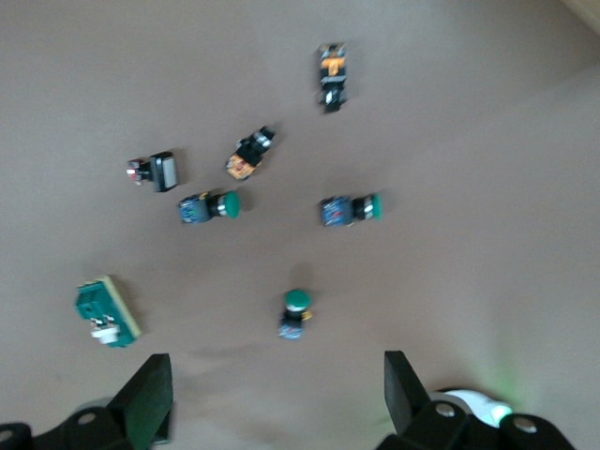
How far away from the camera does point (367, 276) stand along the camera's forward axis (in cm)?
56.1

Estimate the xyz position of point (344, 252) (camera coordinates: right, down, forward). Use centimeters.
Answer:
(6.4, 3.9, 54.7)

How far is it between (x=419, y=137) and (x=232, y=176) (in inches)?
10.19

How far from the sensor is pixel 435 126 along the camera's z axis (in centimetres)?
47.2

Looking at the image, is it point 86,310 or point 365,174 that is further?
point 86,310

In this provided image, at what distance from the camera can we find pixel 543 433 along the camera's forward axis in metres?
0.09

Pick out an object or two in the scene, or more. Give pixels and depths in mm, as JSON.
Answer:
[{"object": "switch", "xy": [107, 312], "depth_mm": 566}]

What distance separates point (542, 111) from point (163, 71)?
486 mm

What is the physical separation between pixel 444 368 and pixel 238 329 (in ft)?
1.19

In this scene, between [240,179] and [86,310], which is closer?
[240,179]

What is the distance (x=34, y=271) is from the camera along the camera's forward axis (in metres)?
0.58

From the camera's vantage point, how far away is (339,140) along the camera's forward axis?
19.06 inches

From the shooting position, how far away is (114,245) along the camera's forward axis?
22.05 inches

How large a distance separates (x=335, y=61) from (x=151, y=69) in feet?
0.77

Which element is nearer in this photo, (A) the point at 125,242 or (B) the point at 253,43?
(B) the point at 253,43

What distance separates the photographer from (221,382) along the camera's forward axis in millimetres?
659

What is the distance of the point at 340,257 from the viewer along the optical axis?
55.1cm

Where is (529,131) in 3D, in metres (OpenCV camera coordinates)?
(0.296, -0.124, 0.469)
